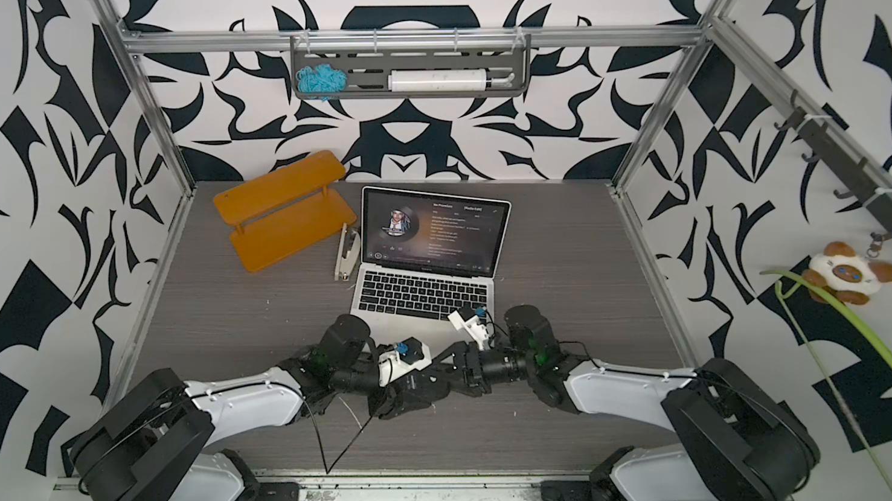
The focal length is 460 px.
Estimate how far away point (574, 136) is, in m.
1.15
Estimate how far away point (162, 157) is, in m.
1.15
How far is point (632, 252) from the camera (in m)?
1.09
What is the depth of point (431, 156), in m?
1.21
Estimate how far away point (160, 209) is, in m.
1.12
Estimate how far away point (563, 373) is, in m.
0.66
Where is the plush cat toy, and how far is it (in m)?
(845, 274), 0.613 m
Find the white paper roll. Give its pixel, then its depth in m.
(464, 82), 0.915 m
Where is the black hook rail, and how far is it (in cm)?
(842, 164), 64.2 cm
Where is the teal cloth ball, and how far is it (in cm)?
(325, 80), 92.1 cm
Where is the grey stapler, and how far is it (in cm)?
(349, 244), 107.0 cm
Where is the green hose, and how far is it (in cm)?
(835, 289), 62.7 cm
